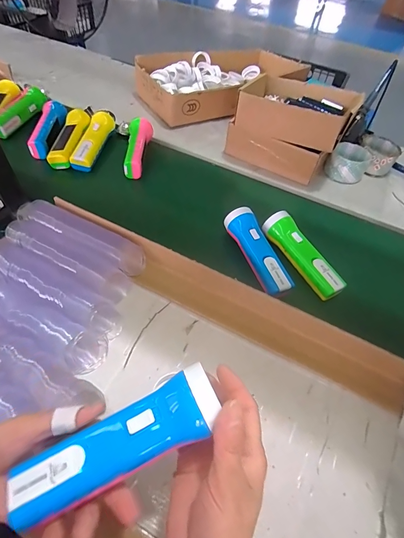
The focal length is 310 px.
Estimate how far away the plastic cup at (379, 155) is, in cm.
70.0
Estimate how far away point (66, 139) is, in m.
0.657
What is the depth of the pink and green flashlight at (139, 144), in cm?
67.6
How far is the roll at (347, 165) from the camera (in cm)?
67.4
